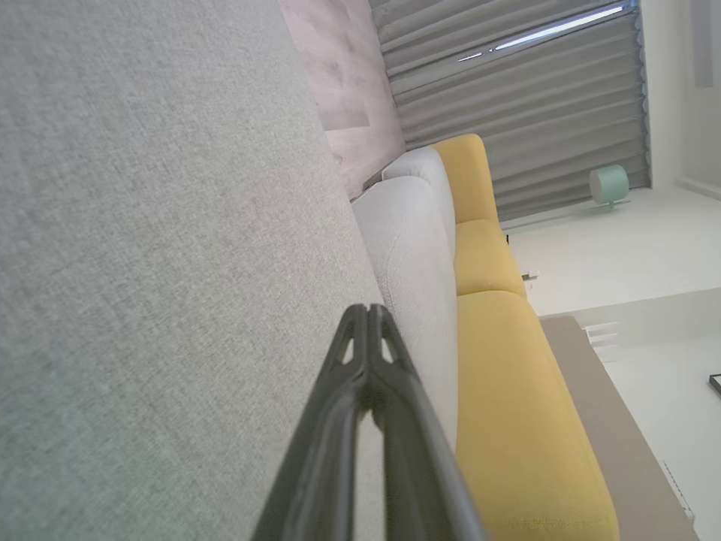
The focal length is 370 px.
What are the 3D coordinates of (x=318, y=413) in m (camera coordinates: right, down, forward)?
(-0.008, 0.026, 0.066)

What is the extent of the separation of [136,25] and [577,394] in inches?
64.38

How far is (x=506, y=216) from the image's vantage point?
357.6cm

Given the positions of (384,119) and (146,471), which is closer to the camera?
(146,471)

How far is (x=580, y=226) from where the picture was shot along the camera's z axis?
9.410ft

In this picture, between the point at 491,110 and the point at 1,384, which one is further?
the point at 491,110

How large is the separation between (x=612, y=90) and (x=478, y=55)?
1146 millimetres

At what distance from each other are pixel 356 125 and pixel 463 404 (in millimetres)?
1491

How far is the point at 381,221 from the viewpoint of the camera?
87.2 cm

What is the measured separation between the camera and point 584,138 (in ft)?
10.462

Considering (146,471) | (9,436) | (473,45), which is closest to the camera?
(9,436)

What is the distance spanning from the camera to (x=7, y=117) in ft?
0.333

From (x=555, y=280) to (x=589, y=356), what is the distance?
29.97 inches

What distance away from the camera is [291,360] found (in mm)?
201

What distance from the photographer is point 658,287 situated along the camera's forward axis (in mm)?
1815

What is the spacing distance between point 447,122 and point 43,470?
3.674m

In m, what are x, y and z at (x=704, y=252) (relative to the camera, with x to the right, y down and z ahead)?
(1.935, -0.102, 1.984)

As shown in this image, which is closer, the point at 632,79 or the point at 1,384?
the point at 1,384

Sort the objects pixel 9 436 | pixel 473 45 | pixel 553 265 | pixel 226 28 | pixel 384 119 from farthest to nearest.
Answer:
pixel 473 45
pixel 384 119
pixel 553 265
pixel 226 28
pixel 9 436

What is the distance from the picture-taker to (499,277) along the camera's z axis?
176.3 centimetres

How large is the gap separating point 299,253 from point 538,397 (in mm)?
1017

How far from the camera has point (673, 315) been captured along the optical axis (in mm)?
1752

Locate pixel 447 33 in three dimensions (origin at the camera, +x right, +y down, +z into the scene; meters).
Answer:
(0.730, -1.997, 3.121)
